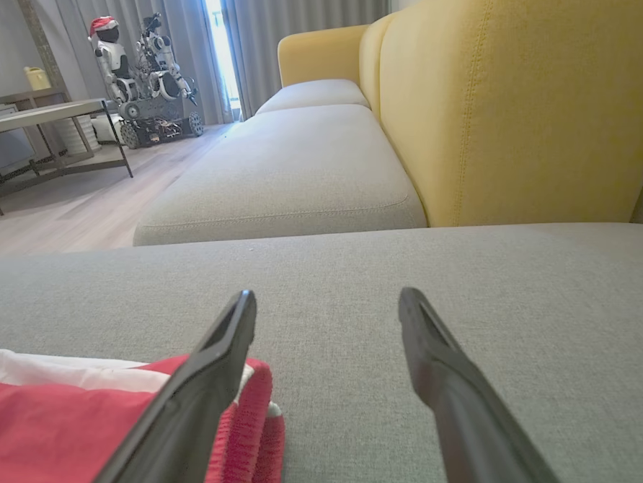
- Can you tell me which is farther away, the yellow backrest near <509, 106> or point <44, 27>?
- Point <44, 27>.
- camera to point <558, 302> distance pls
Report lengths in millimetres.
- 287 mm.
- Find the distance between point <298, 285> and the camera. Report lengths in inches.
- 13 in.
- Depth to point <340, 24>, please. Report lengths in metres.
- 3.36 m.
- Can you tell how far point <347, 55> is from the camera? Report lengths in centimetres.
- 262 cm.
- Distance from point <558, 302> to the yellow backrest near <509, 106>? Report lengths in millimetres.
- 313 mm.
